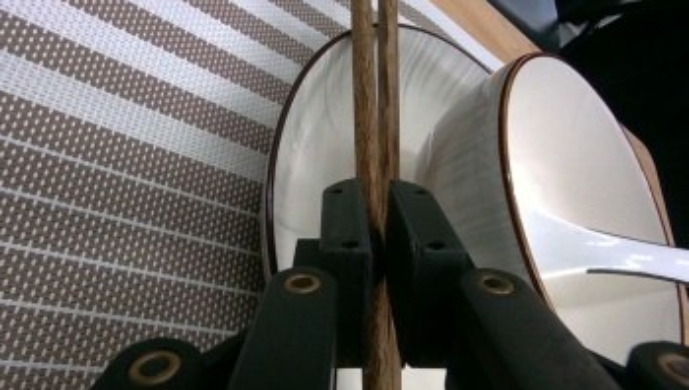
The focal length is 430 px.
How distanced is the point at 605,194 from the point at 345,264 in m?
0.148

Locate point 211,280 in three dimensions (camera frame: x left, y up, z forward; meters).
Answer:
(0.040, -0.026, 0.126)

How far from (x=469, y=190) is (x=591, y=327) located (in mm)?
105

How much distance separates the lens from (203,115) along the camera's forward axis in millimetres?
140

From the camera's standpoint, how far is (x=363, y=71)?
4.68 inches

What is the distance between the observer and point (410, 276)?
8.0 cm

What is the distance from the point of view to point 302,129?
14.1 cm

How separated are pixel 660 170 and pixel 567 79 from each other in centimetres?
135.0

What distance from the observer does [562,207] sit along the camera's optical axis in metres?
0.182

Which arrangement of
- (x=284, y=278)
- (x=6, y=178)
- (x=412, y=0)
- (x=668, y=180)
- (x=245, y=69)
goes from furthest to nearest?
(x=668, y=180) → (x=412, y=0) → (x=245, y=69) → (x=6, y=178) → (x=284, y=278)

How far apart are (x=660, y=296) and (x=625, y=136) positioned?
2.50 inches

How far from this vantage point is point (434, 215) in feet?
0.312

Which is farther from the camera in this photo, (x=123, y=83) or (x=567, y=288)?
(x=567, y=288)

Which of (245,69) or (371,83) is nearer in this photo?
(371,83)

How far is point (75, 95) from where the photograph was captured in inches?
4.58

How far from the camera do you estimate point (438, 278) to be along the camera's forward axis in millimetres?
78

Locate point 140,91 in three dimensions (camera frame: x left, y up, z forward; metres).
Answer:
(0.062, 0.031, 0.129)

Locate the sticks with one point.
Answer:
(371, 93)
